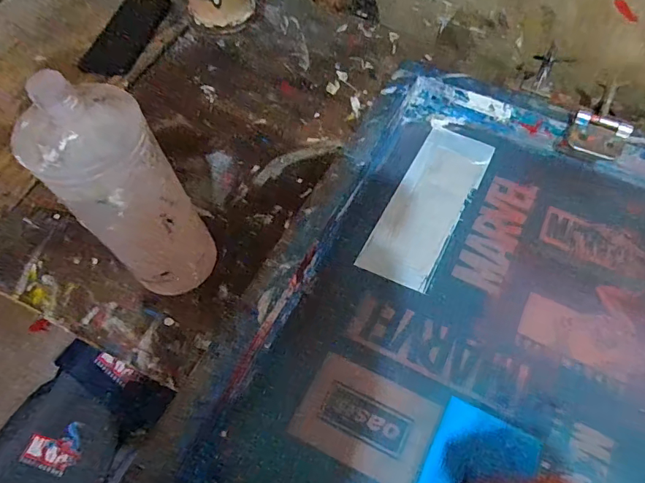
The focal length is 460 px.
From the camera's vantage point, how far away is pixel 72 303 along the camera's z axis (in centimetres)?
48.6

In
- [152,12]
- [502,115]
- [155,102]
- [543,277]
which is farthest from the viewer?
[152,12]

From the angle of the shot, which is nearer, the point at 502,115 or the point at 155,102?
the point at 502,115

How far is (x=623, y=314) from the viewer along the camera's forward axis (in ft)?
1.419

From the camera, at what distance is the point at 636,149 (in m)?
0.494

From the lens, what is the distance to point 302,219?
0.458 meters

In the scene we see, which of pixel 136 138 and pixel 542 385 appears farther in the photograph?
pixel 542 385

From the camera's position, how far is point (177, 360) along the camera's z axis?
451mm

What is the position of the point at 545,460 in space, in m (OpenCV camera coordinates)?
(0.189, 0.186, 0.368)

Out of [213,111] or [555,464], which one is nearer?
[555,464]

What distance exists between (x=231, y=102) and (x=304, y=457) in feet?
1.469

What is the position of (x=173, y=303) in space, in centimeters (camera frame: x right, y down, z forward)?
(-14.9, 6.4, 47.5)

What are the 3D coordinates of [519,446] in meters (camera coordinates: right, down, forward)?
(0.170, 0.177, 0.375)

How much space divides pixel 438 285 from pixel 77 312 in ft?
1.199

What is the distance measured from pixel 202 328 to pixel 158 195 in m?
0.156

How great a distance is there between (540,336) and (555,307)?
37mm

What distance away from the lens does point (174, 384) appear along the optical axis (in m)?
0.437

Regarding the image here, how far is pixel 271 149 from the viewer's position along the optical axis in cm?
56.8

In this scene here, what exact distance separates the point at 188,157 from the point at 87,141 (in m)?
0.264

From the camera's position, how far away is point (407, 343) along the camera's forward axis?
42.8 cm

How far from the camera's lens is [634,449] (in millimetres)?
369

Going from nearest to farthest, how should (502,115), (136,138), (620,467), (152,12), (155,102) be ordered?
(136,138) → (620,467) → (502,115) → (155,102) → (152,12)

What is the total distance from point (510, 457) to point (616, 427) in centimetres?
10.4
